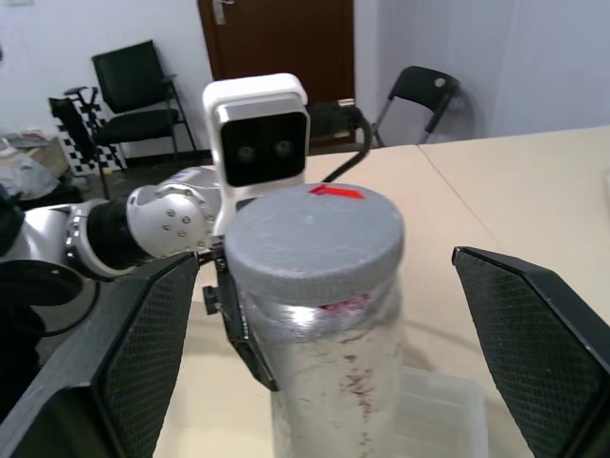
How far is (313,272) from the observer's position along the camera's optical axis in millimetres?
87

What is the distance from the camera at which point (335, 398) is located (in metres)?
0.11

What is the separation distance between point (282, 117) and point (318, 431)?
0.12m

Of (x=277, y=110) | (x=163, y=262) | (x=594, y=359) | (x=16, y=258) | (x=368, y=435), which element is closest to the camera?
(x=594, y=359)

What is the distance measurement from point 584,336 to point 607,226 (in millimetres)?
493

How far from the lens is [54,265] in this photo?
275 millimetres

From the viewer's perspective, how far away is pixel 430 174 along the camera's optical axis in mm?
585

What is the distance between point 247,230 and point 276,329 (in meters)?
0.03

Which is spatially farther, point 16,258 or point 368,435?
point 16,258

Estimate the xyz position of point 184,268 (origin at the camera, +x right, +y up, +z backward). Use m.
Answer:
(-0.027, -0.010, -0.088)

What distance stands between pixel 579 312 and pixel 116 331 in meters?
0.08

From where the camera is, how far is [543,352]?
0.07m

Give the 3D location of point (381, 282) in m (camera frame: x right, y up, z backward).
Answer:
(0.021, -0.014, -0.094)

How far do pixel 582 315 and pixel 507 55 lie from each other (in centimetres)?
117.8

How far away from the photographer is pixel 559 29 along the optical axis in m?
0.84

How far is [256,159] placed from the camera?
179 millimetres

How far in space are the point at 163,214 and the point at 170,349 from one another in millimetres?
197

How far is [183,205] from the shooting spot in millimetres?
260

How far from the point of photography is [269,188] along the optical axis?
0.20 metres

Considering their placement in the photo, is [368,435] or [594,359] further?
[368,435]

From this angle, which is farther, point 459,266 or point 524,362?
point 459,266

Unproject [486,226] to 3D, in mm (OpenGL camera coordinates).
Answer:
(230, -1, -458)

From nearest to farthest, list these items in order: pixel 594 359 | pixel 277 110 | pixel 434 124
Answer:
1. pixel 594 359
2. pixel 277 110
3. pixel 434 124
